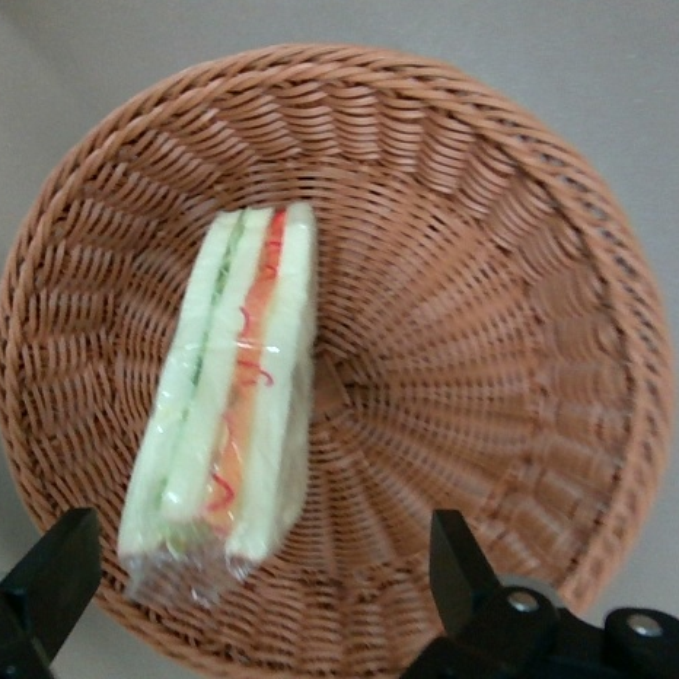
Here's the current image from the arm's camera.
(1) Is the part of the basket near (497, 315) lost if only the right half of the frame is kept?
Solution: no
(2) Would lifting the basket near (497, 315) straight up in the picture leave it on the right side of the image?
Solution: yes
